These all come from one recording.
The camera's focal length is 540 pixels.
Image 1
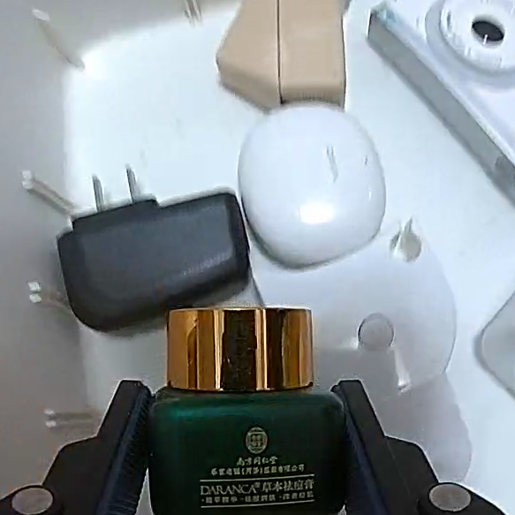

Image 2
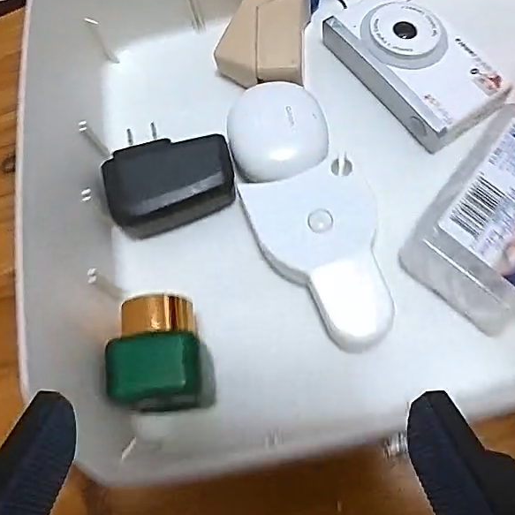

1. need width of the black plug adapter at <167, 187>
1.6 in
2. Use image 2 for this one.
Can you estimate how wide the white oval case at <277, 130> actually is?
1.8 in
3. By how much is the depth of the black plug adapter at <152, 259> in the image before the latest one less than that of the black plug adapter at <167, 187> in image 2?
2.9 in
